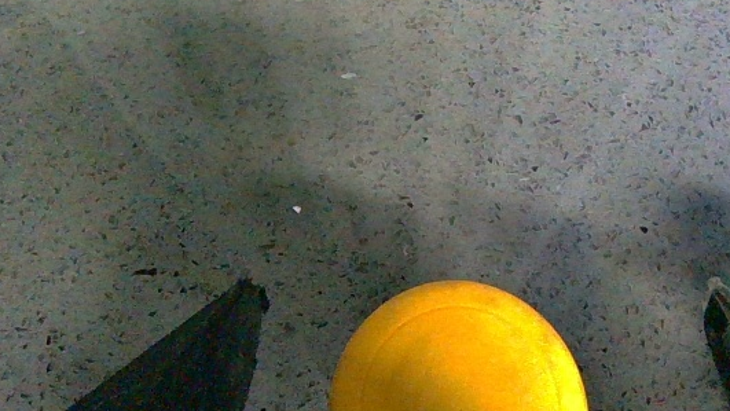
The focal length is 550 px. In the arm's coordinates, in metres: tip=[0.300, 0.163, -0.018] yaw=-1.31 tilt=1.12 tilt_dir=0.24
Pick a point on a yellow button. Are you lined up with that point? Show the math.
Yellow button: at (459, 399)
Spot straight below the gripper: (476, 300)
Offset right in the picture: about -0.006 m
Offset up in the picture: about -0.021 m
Picture right, in the arm's axes = (cos(yaw), sin(yaw)) = (cos(-1.31), sin(-1.31)) = (0.258, -0.966)
Picture up, in the arm's axes = (-sin(yaw), cos(yaw)) = (0.966, 0.258)
Move = offset right * picture right + offset up * picture up = -0.006 * (0.258, -0.966) + (-0.021) * (0.966, 0.258) = (-0.022, 0.000) m
New position = tip + move = (0.300, 0.163) + (-0.022, 0.000) = (0.278, 0.163) m
Length of the move = sqrt((-0.022)^2 + 0.000^2) = 0.022 m
Lined up (within 0.02 m)? 0.022 >= 0.02, so no
